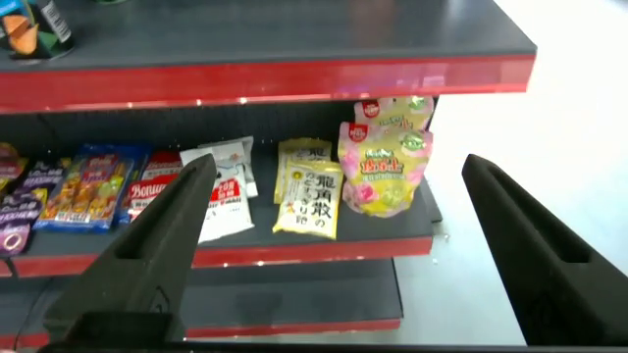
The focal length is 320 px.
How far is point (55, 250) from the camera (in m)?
0.668
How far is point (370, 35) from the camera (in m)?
0.365
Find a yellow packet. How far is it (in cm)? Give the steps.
Position in the image: (308, 209)
Edges: (285, 194), (338, 201)
Span in the image = √((338 - 285)² + (201 - 194)²) = 53 px
True span ≈ 11.8 cm
Depth = focal length × true span / span in the image = 320 × 11.8 / 53 = 71.2 cm
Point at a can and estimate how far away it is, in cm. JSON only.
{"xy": [35, 34], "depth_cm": 32.2}
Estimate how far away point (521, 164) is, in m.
1.407
